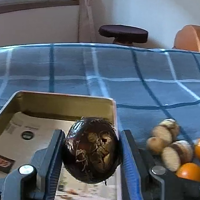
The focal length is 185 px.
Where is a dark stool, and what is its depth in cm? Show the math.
Pixel: (123, 33)
Edges: (98, 31), (147, 38)
Span in the image = √((147 - 98)² + (38 - 31)²) = 49 px
True span ≈ 59.2 cm
Depth = focal length × true span / span in the image = 185 × 59.2 / 49 = 223.5 cm
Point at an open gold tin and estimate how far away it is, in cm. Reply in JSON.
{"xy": [35, 108], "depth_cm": 28.1}
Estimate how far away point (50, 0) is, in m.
1.738
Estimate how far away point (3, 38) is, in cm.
128.0
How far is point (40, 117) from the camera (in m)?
0.281
